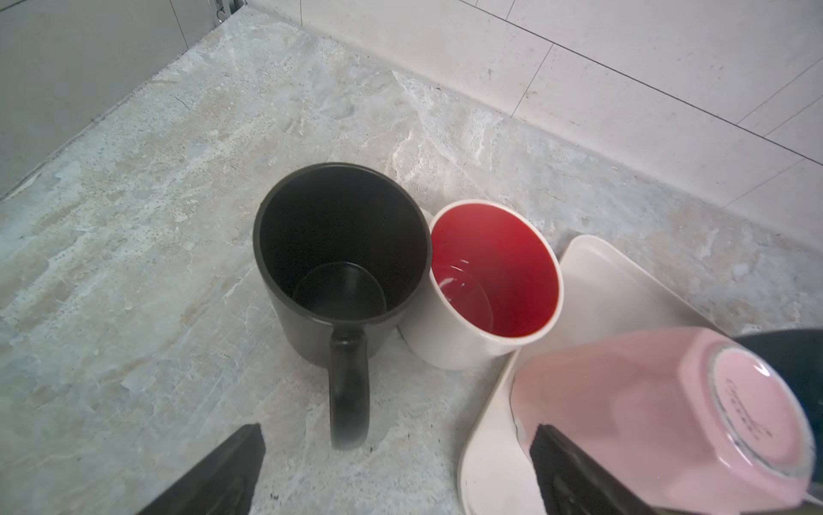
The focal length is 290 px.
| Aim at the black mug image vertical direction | up |
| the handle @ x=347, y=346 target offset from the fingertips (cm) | 2.1 left, 0.4 up and 3.9 forward |
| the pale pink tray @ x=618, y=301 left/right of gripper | right |
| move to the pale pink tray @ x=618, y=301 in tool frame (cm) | 21.5 right, 5.7 down and 17.0 forward |
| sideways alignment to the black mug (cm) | 3.5 left |
